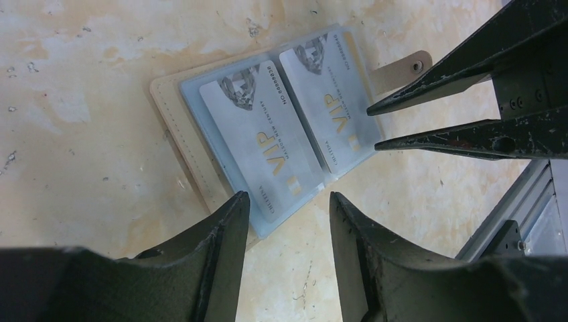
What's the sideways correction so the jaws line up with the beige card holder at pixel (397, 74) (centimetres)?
right: 8.8 cm
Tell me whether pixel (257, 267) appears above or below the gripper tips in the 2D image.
below
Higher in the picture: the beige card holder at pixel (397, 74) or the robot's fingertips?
the beige card holder at pixel (397, 74)
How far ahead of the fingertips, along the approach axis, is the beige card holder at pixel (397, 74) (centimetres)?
12.4 cm
